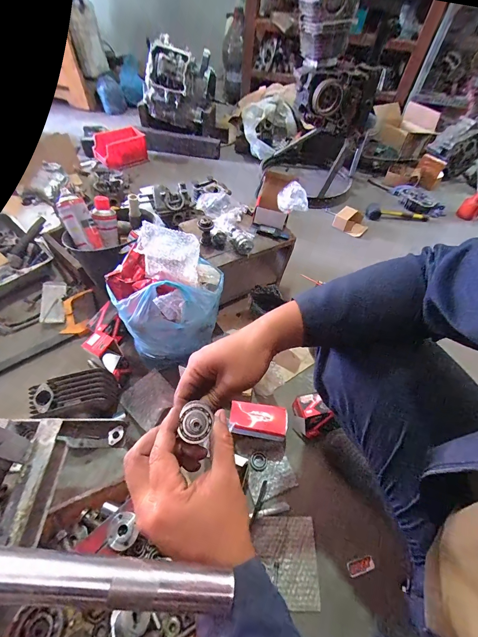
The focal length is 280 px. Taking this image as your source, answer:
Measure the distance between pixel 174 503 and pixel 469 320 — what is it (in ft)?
1.045

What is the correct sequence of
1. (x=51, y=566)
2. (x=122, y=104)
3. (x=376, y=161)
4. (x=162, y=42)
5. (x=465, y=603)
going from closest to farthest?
(x=51, y=566)
(x=465, y=603)
(x=162, y=42)
(x=376, y=161)
(x=122, y=104)

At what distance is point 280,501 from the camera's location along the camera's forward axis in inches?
22.95

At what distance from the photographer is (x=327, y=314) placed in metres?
0.399

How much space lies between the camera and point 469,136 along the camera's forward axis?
143.2 cm

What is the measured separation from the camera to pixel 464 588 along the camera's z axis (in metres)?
0.216

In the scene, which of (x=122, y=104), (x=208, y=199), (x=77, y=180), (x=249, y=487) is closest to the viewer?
(x=249, y=487)

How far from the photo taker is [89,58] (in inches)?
67.96

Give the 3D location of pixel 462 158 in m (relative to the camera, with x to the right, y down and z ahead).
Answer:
(1.168, -0.836, 1.466)

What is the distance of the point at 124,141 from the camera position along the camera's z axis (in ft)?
4.325

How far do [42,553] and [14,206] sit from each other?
1.429 m

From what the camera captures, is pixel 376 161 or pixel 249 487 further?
pixel 376 161

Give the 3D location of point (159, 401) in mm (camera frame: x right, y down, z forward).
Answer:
(-184, 193, 647)

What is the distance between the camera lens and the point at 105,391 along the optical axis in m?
0.593

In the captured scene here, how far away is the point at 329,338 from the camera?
0.411 metres

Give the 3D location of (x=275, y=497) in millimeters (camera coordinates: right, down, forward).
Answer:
(77, 375, 586)

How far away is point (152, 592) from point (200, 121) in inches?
68.23

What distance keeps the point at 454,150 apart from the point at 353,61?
76.8 centimetres

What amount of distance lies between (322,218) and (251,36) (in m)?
1.289

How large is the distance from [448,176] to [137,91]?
79.53 inches

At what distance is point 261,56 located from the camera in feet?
5.426

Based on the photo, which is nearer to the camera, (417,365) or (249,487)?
(417,365)
